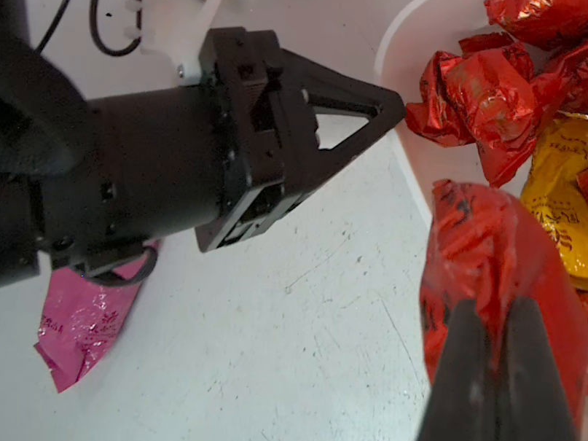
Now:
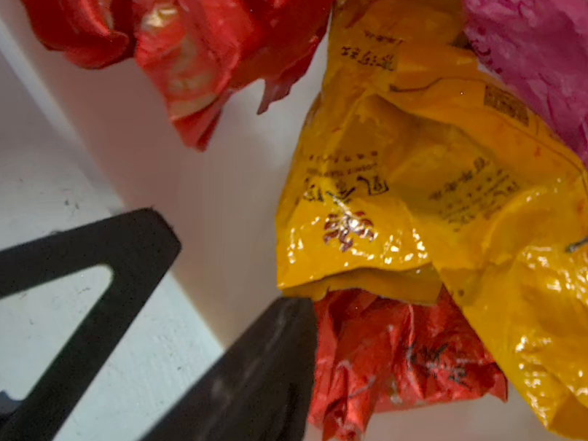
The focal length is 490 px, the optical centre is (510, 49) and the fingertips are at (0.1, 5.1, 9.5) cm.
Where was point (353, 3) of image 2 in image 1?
[552, 124]
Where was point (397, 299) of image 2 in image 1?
[587, 290]
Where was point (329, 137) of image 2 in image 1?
[547, 185]
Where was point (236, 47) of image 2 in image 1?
[530, 113]
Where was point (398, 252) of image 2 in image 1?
[586, 262]
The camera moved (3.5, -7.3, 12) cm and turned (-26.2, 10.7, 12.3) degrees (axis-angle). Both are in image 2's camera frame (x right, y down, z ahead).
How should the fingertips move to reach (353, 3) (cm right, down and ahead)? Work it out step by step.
Same point in image 1: (552, 124)
Lens distortion: small
Corrected for the turn = (552, 124) rotated by (26.2, -10.7, -12.3) degrees = (450, -105)
Disparity in y = -105 - 3 = -108 px
Pixels from centre = -105 - 49 = -154 px
Depth = (focal length * move down - pixels from centre * move ahead) / disparity = (490 * (-7.3) - (-154) * 12) / (-108) = (-3577 - (-1848)) / (-108) = -1729 / (-108) = 16.0 cm
Right of the camera = (x - centre x) * depth / focal length = (353 - 510) * 16.0 / 490 = -5.1 cm
Down from the camera = (y - centre y) * depth / focal length = (3 - 49) * 16.0 / 490 = -1.5 cm
From the fingertips = (right, down, depth) - fingertips = (-5.1, -1.5, 16.0) - (0.1, 5.1, 9.5) = (-5.2, -6.6, 6.5) cm
Would the fingertips close on that exact spot? no
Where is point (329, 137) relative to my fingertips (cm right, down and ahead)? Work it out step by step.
Same point in image 1: (547, 185)
Lens distortion: small
Corrected for the turn = (547, 185) rotated by (26.2, -10.7, -12.3) degrees = (458, -43)
Disparity in y = -43 - 137 = -180 px
Pixels from centre = -43 - 49 = -92 px
Depth = (focal length * move down - pixels from centre * move ahead) / disparity = (490 * (-7.3) - (-92) * 12) / (-180) = (-3577 - (-1104)) / (-180) = -2473 / (-180) = 13.7 cm
Right of the camera ≈ -5.1 cm
Down from the camera ≈ 2.3 cm
From the fingertips = (right, down, depth) - fingertips = (-5.1, 2.3, 13.7) - (0.1, 5.1, 9.5) = (-5.2, -2.8, 4.2) cm
Would the fingertips close on that exact spot? no
